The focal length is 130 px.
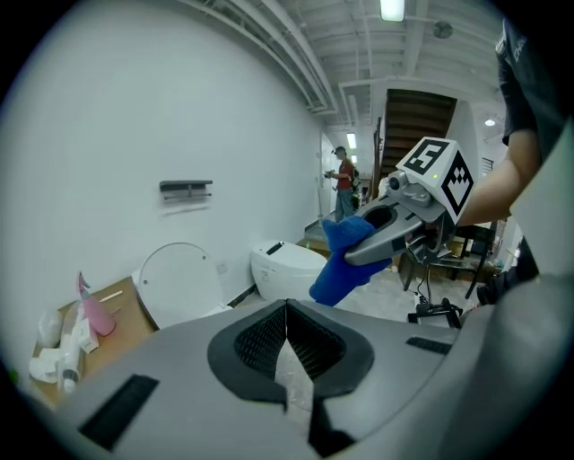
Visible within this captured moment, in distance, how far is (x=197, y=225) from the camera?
0.793 meters

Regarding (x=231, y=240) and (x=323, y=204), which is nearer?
(x=231, y=240)

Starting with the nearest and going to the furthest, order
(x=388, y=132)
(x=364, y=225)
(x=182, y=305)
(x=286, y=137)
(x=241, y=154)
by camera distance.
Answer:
(x=364, y=225), (x=182, y=305), (x=241, y=154), (x=286, y=137), (x=388, y=132)

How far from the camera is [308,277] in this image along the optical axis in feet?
3.281

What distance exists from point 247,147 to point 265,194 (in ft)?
1.605

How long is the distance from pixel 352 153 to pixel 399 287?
13.532 ft

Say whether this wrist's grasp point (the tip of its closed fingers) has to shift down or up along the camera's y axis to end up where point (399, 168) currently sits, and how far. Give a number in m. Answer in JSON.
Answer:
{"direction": "up", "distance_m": 0.144}

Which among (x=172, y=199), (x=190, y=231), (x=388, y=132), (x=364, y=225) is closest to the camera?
(x=364, y=225)

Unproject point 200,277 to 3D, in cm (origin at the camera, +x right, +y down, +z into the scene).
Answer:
(-42.7, 22.7, 59.3)

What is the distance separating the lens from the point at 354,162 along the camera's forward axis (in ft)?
12.467

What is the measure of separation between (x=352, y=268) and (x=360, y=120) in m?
3.786

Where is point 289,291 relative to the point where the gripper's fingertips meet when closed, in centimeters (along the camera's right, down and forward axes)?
(1.9, 44.2, 95.8)

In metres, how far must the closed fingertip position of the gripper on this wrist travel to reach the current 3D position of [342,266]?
0.085

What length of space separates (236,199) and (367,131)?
3891 mm

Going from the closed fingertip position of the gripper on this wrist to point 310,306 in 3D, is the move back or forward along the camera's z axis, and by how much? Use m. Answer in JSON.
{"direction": "back", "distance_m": 0.019}

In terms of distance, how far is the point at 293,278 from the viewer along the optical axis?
39.66 inches

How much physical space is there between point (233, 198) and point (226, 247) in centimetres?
39.7

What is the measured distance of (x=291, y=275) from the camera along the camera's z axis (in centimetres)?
100.5

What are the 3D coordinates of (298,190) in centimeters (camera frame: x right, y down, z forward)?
(18.6, -62.2, 200.3)

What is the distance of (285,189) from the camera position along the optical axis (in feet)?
5.537

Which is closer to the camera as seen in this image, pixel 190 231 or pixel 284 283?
pixel 190 231

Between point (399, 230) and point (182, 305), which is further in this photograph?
point (182, 305)

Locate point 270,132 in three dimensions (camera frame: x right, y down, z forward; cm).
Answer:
(-16.7, -107.0, 126.4)

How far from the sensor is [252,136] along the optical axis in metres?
1.066

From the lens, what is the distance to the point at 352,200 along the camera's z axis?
2672 millimetres

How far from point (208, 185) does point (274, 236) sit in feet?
3.141

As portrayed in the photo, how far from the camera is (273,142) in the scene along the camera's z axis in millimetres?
1337
